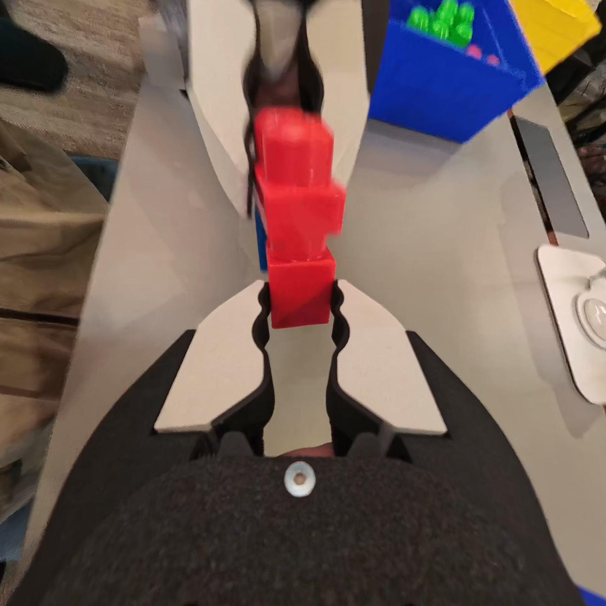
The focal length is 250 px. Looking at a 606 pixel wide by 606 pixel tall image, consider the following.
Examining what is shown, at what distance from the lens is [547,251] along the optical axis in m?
0.38

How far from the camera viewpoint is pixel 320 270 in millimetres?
119

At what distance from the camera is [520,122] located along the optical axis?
488 millimetres

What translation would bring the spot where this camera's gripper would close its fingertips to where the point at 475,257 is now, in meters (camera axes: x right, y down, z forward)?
(0.231, -0.052, 0.196)

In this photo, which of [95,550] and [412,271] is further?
[412,271]

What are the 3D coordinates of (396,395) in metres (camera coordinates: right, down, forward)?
(0.026, 0.025, 0.070)

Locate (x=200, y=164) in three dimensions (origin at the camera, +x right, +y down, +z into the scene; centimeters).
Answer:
(-10.4, -14.0, 25.7)

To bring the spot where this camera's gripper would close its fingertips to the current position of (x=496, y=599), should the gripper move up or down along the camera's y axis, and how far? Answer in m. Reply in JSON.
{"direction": "down", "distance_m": 0.052}

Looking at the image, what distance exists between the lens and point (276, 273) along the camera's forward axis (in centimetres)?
11.6

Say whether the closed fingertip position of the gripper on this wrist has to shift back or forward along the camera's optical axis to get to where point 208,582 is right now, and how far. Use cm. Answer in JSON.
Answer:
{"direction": "back", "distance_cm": 10.6}

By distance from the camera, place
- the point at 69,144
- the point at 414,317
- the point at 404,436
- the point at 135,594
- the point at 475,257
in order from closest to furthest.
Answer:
1. the point at 135,594
2. the point at 404,436
3. the point at 414,317
4. the point at 475,257
5. the point at 69,144

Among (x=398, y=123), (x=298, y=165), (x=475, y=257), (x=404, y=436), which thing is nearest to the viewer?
(x=404, y=436)

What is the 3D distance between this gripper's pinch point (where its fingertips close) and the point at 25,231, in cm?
24.3

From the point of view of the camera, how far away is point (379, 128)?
358 millimetres

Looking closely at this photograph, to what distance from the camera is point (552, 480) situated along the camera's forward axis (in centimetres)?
27.3

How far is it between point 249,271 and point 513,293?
349 millimetres

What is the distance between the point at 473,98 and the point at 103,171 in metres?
0.52

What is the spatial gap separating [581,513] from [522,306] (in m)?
0.23

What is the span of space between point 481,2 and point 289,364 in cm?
60.9

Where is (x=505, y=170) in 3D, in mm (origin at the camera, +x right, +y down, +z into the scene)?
(338, -221, 424)

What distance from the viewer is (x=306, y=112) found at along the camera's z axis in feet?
0.52

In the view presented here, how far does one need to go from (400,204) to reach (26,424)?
415mm

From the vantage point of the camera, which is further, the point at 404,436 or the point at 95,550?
the point at 404,436

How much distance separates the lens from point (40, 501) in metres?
0.16

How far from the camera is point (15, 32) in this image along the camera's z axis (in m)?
0.27

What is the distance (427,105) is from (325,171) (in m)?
0.36

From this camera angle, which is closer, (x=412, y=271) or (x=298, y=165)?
(x=298, y=165)
